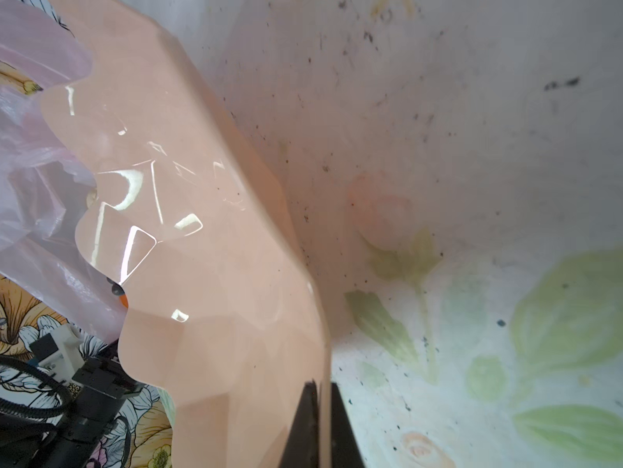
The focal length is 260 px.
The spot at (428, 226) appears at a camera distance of 4.8 inches.
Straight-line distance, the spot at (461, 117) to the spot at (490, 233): 1.8 inches.
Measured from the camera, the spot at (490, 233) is 4.2 inches away.
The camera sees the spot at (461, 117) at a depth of 4.1 inches.
